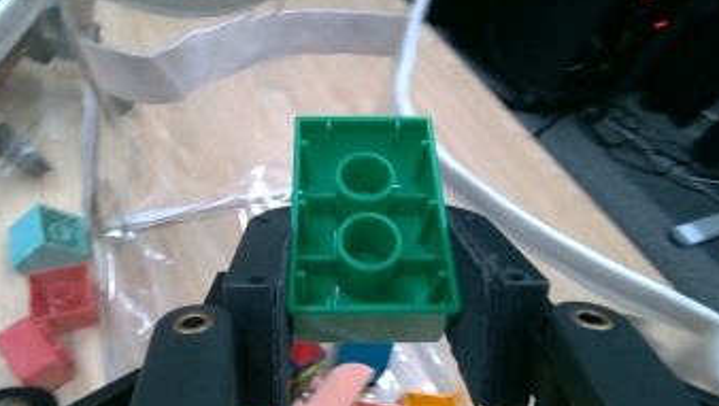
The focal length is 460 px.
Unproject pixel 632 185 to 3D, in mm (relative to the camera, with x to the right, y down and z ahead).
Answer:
(957, -59, 1692)

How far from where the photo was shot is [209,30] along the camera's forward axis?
208 mm

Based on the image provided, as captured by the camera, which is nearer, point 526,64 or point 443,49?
point 443,49

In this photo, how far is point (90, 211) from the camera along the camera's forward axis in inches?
10.58

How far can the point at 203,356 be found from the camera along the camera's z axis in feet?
0.189

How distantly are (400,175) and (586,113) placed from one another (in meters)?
1.931

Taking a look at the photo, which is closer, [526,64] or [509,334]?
[509,334]

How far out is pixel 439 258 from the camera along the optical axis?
9.0 cm

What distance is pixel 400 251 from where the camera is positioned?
8.8cm

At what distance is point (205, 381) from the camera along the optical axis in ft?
0.175

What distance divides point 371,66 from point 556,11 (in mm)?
1302

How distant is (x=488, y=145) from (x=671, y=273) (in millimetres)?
1292

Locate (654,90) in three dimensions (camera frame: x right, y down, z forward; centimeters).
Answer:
(124.9, -48.0, 206.0)

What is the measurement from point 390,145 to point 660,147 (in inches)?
84.47

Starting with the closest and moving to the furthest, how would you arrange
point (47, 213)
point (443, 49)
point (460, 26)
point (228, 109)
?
1. point (47, 213)
2. point (228, 109)
3. point (443, 49)
4. point (460, 26)

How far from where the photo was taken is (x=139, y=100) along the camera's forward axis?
18.7cm

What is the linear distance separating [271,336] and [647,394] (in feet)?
0.160

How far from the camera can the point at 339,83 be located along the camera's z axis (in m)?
0.481

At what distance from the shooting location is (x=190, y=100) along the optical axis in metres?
0.408

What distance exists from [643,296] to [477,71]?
1.813m

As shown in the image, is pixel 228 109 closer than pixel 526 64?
Yes

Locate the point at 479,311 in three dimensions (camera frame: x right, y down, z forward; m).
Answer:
(0.019, 0.018, 0.076)

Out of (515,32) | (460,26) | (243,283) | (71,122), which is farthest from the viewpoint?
(460,26)
